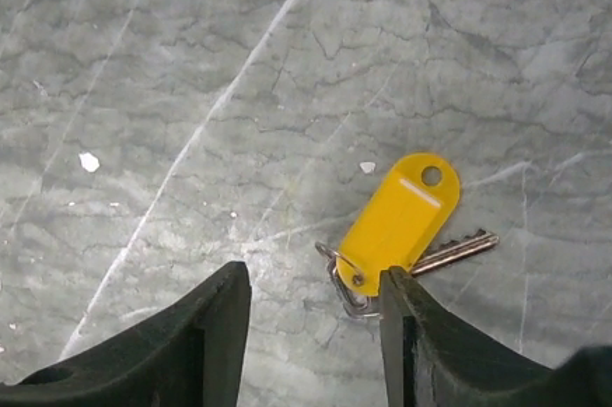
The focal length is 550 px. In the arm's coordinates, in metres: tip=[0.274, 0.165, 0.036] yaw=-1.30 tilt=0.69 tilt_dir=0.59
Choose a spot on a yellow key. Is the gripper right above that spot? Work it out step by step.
Yellow key: at (416, 197)
Spot straight below the gripper: (344, 245)
Error right in the picture ≈ 0.022 m
Error up in the picture ≈ 0.016 m
Picture right, in the arm's axes = (cos(yaw), sin(yaw)) = (cos(-1.30), sin(-1.30)) = (0.267, -0.964)
Picture up, in the arm's axes = (-sin(yaw), cos(yaw)) = (0.964, 0.267)
Move = error right · picture right + error up · picture up = 0.022 · (0.267, -0.964) + 0.016 · (0.964, 0.267) = (0.021, -0.017) m
Target = tip + move = (0.274, 0.165) + (0.021, -0.017) = (0.295, 0.148) m
Length of the move = √(0.021² + (-0.017)²) = 0.027 m
Lined up (within 0.02 m)? 0.027 ≥ 0.02, so no
